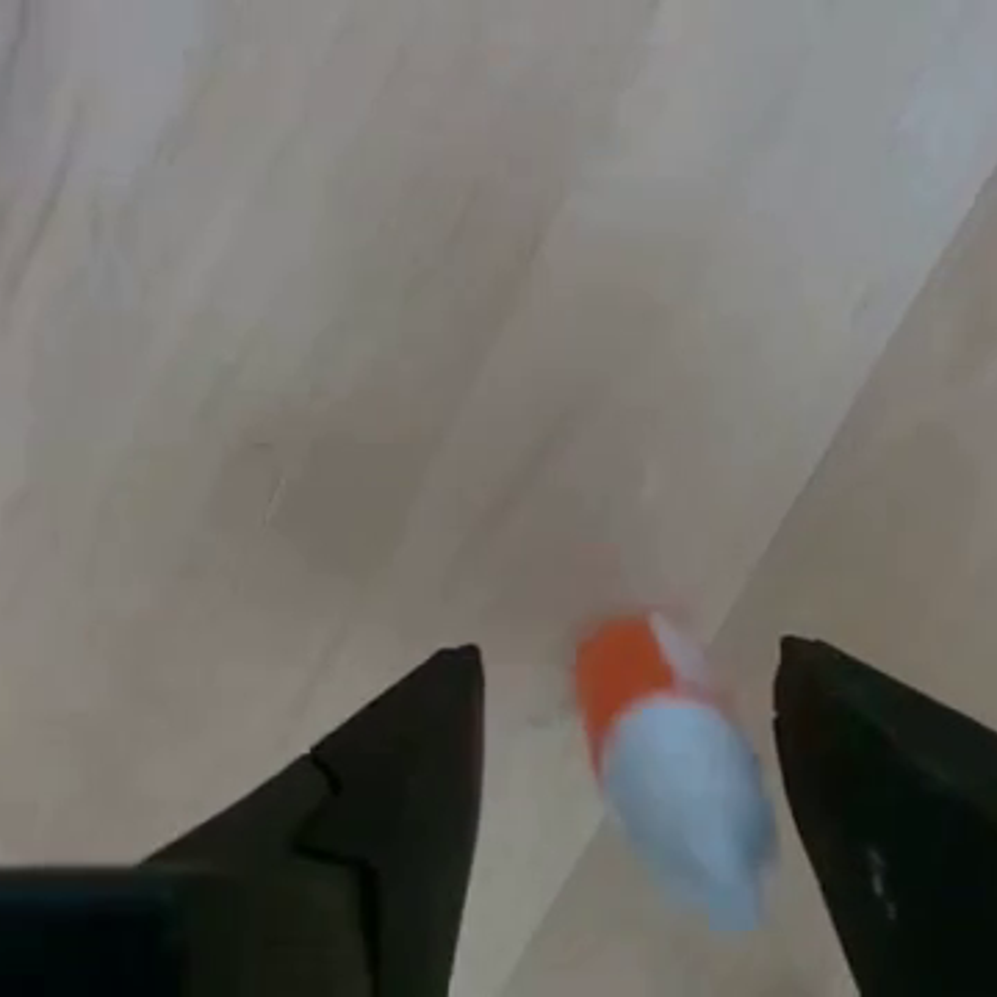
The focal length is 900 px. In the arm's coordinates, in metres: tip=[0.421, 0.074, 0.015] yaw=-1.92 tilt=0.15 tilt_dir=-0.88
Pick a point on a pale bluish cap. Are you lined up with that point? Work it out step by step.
Pale bluish cap: at (666, 765)
Going straight down, the gripper lands at: (607, 629)
Gap right in the picture: about 0.003 m
Gap up in the picture: about -0.008 m
Picture right, in the arm's axes = (cos(yaw), sin(yaw)) = (cos(-1.92), sin(-1.92)) = (-0.342, -0.940)
Picture up, in the arm's axes = (-sin(yaw), cos(yaw)) = (0.940, -0.342)
Move = gap right * picture right + gap up * picture up = 0.003 * (-0.342, -0.940) + (-0.008) * (0.940, -0.342) = (-0.009, 0.000) m
Target = tip + move = (0.421, 0.074) + (-0.009, 0.000) = (0.412, 0.074) m
Length of the move = sqrt((-0.009)^2 + 0.000^2) = 0.009 m
Lined up (within 0.02 m)? 0.009 < 0.02, so yes
